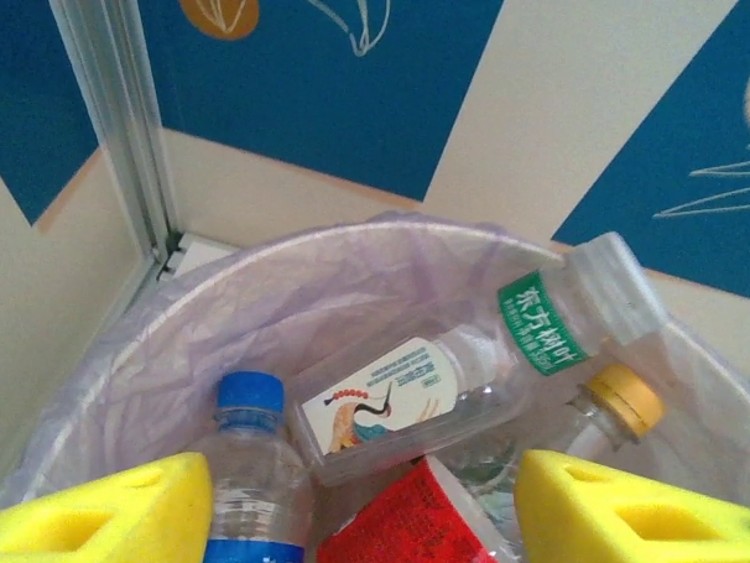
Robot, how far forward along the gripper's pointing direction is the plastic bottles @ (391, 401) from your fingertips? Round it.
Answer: 9cm
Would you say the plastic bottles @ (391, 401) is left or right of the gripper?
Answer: right
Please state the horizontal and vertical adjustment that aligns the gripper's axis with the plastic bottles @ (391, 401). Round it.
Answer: 1cm to the right, 6cm down
